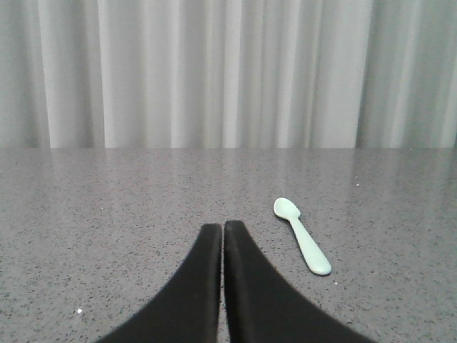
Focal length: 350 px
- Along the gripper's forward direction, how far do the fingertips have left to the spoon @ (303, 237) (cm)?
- Roughly 23.3cm ahead of the tips.
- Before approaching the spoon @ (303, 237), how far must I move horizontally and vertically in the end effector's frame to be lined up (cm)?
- You'd move 9.6cm right and 15.8cm down.
